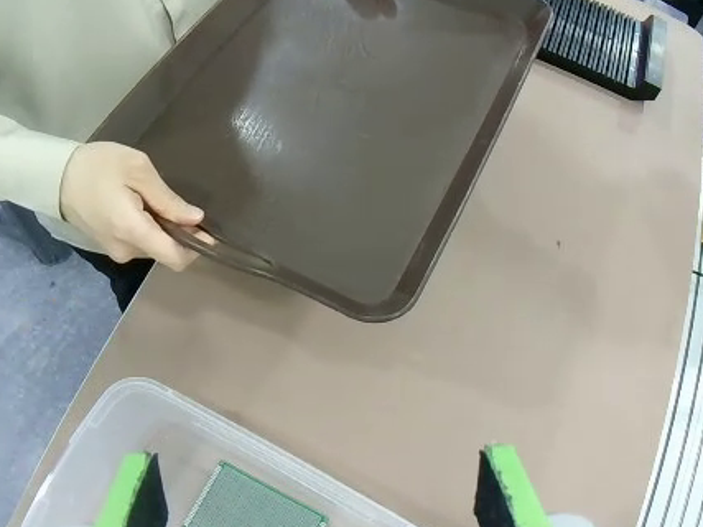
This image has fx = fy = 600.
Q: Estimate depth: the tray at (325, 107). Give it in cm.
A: 51.7 centimetres
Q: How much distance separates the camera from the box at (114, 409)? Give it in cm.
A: 47.5 centimetres
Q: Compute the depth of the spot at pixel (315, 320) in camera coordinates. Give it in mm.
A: 616 millimetres
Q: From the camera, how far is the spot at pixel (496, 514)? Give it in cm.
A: 13.0 centimetres
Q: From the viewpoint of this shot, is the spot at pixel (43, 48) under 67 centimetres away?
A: yep
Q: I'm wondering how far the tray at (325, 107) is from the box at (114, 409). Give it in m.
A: 0.323 metres
